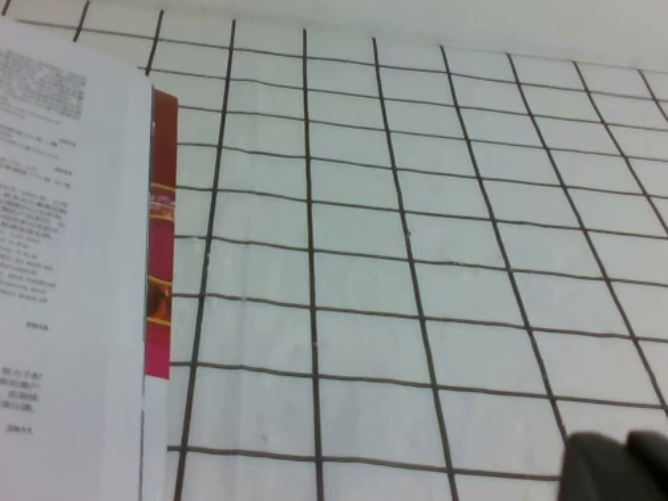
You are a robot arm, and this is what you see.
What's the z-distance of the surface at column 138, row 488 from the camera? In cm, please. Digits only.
26.5
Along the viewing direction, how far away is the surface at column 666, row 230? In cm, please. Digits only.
45.8
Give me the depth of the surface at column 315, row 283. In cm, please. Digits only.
36.9
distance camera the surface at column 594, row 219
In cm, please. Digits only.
45.3
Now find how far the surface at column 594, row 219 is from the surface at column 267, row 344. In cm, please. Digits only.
21.6
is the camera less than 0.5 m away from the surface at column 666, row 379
Yes
